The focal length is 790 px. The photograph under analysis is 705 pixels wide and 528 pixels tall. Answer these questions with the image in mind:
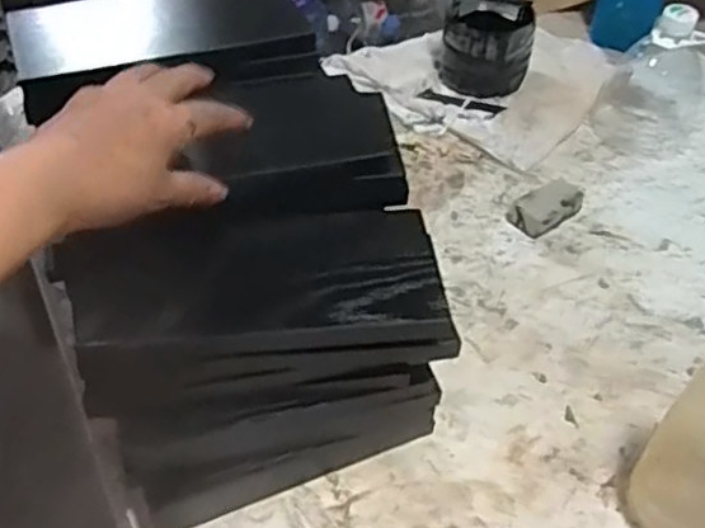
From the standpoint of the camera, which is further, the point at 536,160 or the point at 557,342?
the point at 536,160

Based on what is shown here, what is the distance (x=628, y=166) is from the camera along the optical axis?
2.811 feet

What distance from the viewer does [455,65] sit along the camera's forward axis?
0.923m

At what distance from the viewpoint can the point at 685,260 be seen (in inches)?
30.03

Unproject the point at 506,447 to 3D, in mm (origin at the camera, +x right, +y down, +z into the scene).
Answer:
(116, 138, 604)

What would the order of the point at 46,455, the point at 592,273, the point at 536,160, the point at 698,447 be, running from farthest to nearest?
the point at 46,455 → the point at 536,160 → the point at 592,273 → the point at 698,447

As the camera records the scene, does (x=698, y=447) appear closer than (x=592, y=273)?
Yes

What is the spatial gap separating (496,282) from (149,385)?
366 millimetres

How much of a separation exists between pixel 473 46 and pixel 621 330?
1.222ft

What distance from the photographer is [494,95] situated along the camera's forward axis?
919mm

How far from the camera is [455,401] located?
627 millimetres

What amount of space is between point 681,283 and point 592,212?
0.371ft

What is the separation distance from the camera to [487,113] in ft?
2.944

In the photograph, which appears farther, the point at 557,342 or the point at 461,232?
the point at 461,232

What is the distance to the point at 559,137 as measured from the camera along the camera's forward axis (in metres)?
0.872

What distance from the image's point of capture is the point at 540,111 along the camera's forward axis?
0.891 meters

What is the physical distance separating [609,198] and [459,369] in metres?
0.292

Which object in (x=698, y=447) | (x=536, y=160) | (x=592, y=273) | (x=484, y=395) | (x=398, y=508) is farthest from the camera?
(x=536, y=160)

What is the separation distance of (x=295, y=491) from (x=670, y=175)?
53.8cm

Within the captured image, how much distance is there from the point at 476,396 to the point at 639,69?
51.3 centimetres

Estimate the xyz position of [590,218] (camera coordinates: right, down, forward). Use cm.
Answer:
(23.6, -4.5, 79.4)

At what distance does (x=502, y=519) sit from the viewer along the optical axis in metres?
0.564

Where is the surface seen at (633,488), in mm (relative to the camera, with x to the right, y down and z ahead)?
(195, 156, 560)
